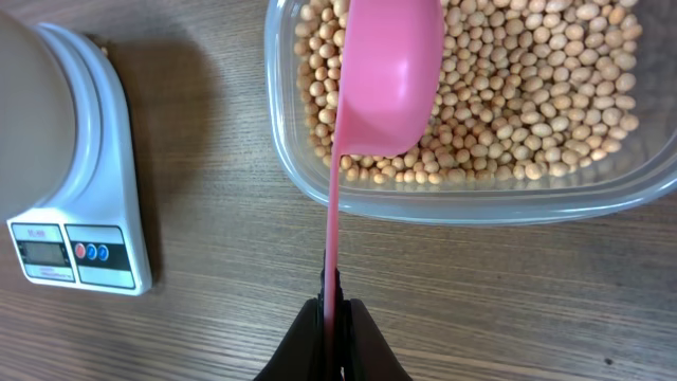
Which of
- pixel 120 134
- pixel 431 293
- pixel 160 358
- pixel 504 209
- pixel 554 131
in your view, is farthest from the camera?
pixel 160 358

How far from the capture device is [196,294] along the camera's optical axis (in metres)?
0.274

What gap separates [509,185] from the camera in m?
0.141

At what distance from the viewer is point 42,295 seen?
344 millimetres

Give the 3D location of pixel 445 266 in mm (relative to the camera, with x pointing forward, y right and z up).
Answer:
(206, 67, -46)

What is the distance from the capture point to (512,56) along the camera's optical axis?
155 millimetres

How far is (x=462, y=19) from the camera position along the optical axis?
153mm

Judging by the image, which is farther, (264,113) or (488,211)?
(264,113)

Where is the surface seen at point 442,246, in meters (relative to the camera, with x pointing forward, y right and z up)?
(0.205, 0.064, -0.033)

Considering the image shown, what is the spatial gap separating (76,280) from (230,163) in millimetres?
189

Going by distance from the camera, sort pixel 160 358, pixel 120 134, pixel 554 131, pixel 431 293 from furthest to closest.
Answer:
pixel 160 358
pixel 120 134
pixel 431 293
pixel 554 131

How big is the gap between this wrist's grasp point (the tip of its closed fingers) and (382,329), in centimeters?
14.4

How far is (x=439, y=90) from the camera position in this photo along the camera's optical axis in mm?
162

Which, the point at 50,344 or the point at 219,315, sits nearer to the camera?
the point at 219,315

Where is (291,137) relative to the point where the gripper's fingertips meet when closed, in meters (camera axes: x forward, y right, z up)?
(0.056, -0.019, 0.058)

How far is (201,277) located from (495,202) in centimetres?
22.9

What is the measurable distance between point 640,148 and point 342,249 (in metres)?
0.158

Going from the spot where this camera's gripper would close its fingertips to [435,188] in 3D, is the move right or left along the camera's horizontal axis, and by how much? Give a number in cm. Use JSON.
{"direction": "right", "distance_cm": 4.2}

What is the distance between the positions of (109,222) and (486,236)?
0.273 metres

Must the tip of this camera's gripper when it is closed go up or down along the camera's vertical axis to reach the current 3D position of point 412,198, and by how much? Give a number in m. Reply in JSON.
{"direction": "up", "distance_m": 0.031}

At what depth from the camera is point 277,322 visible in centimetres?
25.1

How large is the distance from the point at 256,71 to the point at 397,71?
0.144 m

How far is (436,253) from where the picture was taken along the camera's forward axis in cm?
20.7

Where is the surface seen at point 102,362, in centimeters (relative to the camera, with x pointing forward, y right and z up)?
(32.5, -22.3, -16.5)

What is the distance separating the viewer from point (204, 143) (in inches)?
10.02

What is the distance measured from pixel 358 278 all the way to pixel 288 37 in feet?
0.495

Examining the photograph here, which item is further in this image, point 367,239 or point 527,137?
point 367,239
